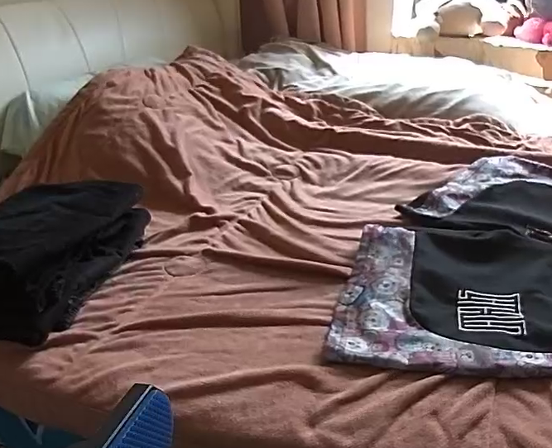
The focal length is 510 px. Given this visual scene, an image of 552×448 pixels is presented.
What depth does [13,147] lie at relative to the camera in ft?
3.13

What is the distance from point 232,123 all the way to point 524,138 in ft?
2.24

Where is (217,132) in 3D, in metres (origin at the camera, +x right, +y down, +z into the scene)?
(-0.127, -0.191, 1.055)

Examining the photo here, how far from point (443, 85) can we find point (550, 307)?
96.1cm

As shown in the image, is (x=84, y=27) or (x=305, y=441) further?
(x=84, y=27)

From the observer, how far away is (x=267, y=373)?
17.55 inches

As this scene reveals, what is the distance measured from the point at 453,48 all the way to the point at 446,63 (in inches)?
12.44

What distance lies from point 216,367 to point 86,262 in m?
0.23

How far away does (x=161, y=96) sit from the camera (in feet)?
3.43

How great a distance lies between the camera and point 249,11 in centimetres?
196.4

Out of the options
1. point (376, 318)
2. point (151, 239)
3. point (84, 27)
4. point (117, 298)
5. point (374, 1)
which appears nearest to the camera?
point (376, 318)

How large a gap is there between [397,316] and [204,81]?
0.88 meters

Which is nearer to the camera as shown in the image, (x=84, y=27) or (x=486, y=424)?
(x=486, y=424)

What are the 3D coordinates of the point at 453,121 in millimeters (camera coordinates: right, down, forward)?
(438, -263, 1202)

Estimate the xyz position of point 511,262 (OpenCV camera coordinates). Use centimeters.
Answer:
(29.4, 4.8, 58.8)

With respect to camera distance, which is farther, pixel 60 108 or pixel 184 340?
pixel 60 108

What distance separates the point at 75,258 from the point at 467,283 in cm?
45.7

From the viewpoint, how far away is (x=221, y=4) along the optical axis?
1.90 m

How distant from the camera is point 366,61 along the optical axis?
1619 millimetres

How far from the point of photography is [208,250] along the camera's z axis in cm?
69.2

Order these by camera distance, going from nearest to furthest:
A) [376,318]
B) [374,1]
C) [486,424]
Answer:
[486,424] → [376,318] → [374,1]

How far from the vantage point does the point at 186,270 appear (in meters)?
0.66

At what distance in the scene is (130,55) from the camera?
4.503ft
